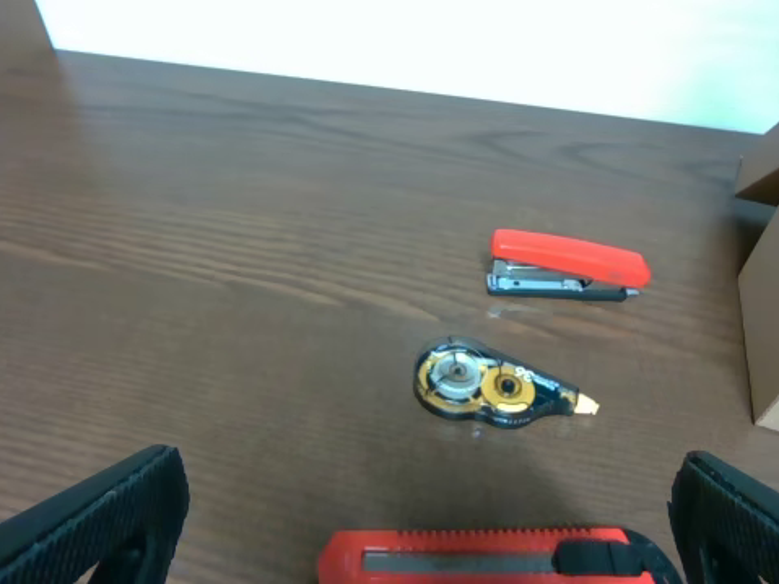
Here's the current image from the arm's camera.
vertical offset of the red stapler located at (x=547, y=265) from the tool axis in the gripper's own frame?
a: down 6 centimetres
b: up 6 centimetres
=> a: down 6 centimetres
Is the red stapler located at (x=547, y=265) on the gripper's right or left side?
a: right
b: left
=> a: right
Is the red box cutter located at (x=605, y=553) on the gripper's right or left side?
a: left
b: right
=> b: right
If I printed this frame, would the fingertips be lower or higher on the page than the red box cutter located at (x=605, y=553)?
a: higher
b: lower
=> a: higher
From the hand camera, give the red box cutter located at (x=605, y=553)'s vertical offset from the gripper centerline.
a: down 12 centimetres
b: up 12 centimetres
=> a: down 12 centimetres
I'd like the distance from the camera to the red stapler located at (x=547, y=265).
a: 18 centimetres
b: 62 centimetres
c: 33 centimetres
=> c: 33 centimetres
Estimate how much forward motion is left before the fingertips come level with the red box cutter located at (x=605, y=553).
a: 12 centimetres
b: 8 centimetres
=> b: 8 centimetres
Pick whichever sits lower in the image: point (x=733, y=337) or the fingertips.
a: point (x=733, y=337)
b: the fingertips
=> b: the fingertips
